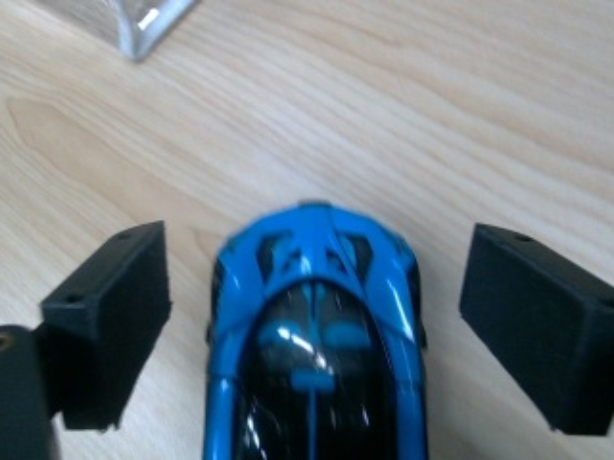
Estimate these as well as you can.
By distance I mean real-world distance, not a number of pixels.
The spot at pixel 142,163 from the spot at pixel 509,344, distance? approximately 15.7 cm
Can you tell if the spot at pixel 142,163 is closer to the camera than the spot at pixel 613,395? nope
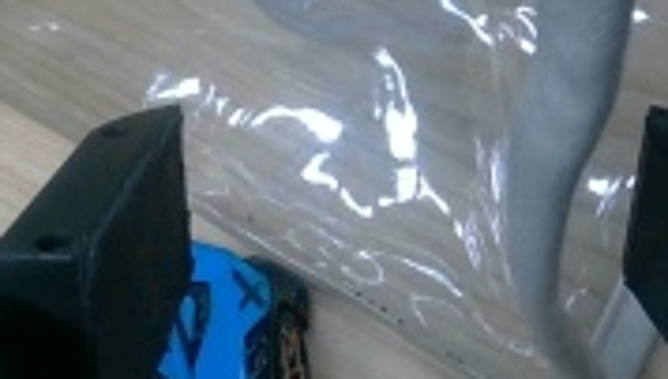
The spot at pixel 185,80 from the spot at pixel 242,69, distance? approximately 1.6 cm
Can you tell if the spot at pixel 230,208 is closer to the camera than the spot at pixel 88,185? nope
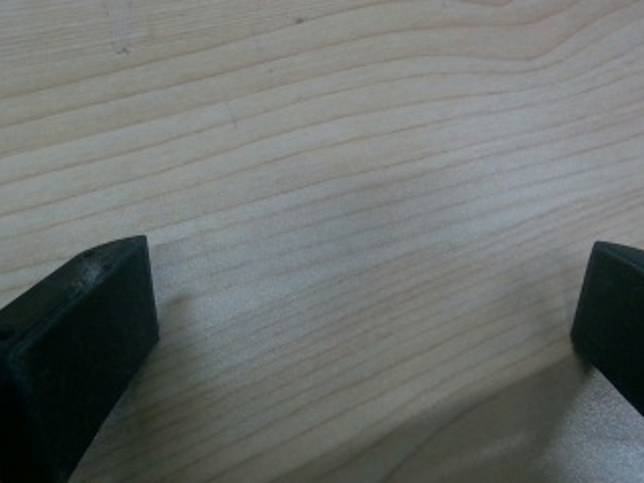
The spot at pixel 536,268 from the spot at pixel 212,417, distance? approximately 8.5 cm
